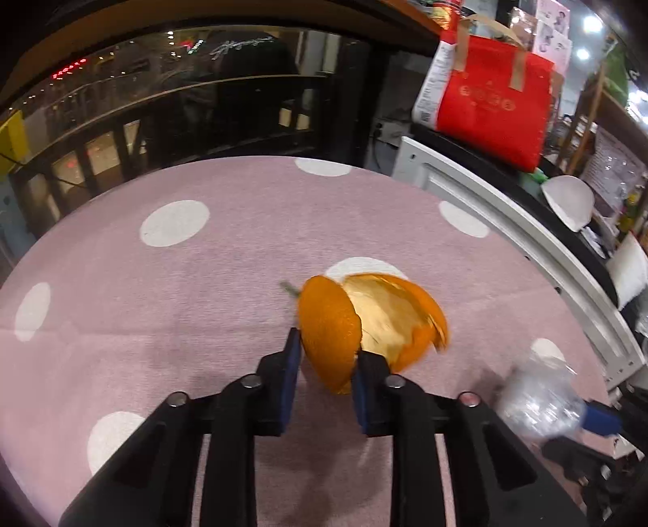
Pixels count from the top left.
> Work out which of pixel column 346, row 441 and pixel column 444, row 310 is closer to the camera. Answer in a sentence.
Pixel column 346, row 441 is closest.
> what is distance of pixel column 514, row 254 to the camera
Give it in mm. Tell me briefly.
Somewhere near 243 mm.
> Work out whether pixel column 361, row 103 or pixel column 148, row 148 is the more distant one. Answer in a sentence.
That's pixel column 361, row 103.
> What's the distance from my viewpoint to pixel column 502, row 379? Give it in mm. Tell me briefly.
138 mm or so.
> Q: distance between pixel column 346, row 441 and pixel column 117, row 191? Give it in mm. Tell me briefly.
Close to 362 mm.
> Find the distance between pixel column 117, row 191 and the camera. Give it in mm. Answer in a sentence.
It's 227 mm away.
